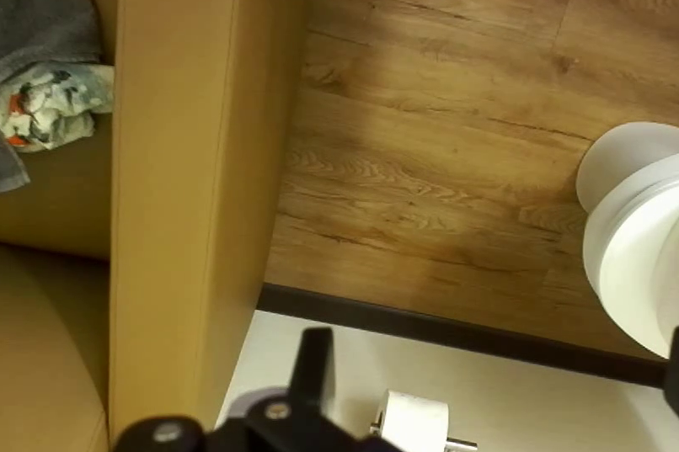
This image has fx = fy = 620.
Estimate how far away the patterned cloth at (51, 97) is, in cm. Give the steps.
Physical size: about 9.5 cm
Edge pixels: (39, 63), (67, 143)
Size in pixels = sqrt((67 - 39)^2 + (143 - 63)^2) = 85 px
Distance from the camera = focal length * physical size / size in pixels = 620 * 9.5 / 85 = 69.3 cm
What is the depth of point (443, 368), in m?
1.359
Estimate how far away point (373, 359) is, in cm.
131.5
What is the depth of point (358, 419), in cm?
114.4
